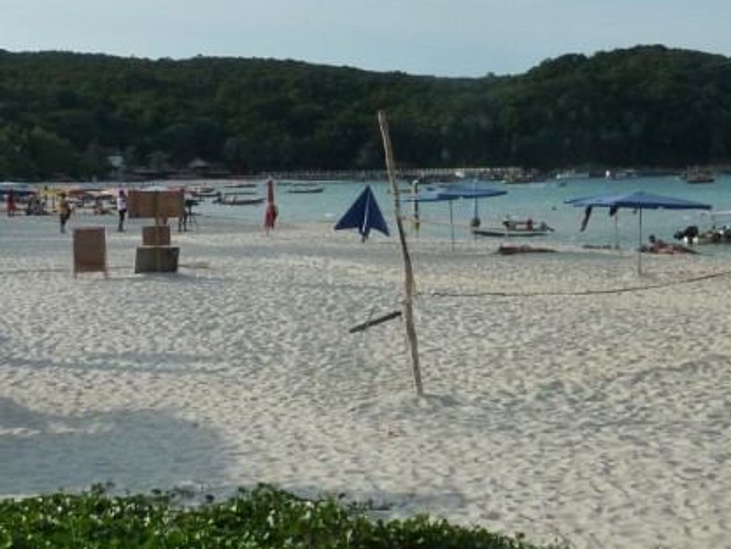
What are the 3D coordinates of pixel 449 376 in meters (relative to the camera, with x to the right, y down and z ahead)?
(0.76, 0.90, 11.28)

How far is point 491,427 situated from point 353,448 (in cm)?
117

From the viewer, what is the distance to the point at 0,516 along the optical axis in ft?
19.4

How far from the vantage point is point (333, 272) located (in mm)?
22680

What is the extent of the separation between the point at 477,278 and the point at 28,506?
16.8m

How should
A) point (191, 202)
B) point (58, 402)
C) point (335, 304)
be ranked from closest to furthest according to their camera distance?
point (58, 402) → point (335, 304) → point (191, 202)

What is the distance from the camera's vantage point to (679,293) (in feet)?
61.5

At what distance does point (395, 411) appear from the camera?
389 inches

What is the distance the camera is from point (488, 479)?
25.3 feet

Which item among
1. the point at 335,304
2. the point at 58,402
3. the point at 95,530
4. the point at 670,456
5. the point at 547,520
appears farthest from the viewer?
the point at 335,304

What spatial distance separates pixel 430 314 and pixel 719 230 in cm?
2271

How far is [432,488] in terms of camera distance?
24.7ft

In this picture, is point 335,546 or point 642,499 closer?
point 335,546

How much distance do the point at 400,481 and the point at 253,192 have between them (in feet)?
230

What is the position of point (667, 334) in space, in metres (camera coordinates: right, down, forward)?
(3.32, 0.66, 13.66)

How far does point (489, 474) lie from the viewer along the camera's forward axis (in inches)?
309

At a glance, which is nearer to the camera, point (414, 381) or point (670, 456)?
point (670, 456)

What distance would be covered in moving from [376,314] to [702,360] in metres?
4.96

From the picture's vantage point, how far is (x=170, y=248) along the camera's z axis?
857 inches

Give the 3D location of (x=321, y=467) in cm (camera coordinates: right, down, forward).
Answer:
(-26, 121, 808)

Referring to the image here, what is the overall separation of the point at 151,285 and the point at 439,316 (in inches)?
224

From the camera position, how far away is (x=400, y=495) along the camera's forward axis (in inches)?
290

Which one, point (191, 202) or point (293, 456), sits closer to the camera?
point (293, 456)
